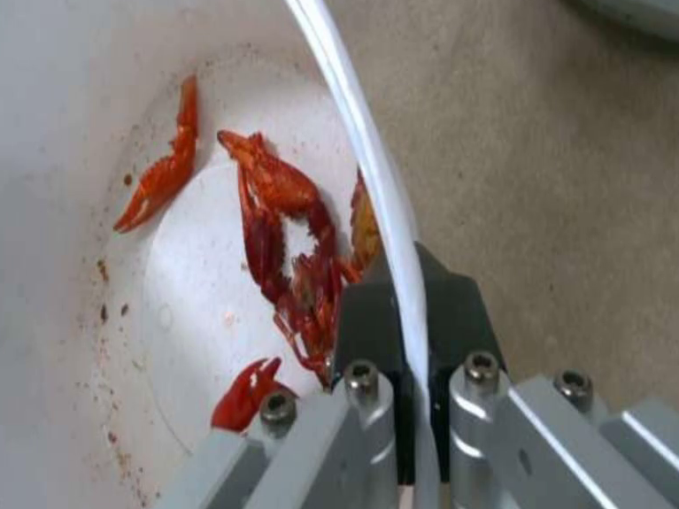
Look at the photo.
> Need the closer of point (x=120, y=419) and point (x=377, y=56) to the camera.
point (x=120, y=419)
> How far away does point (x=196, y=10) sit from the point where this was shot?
20.6 cm
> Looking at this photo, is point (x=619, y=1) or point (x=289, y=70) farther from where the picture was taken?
point (x=619, y=1)
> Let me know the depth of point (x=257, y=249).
23.0 cm
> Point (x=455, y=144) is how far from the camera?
74.6 cm
